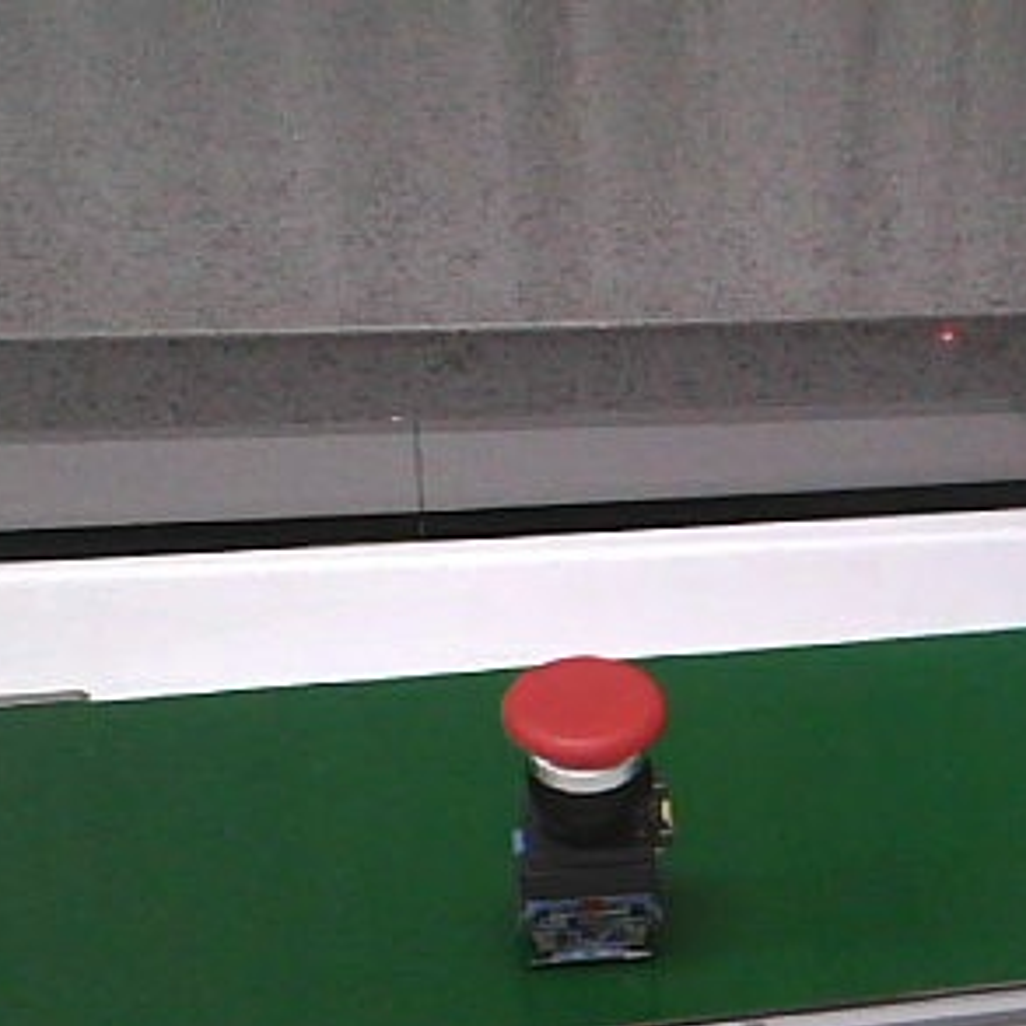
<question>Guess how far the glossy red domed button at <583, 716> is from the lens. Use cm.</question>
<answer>The depth is 40.3 centimetres.</answer>
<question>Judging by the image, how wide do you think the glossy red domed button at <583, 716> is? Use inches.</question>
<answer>The glossy red domed button at <583, 716>: about 1.5 inches.</answer>
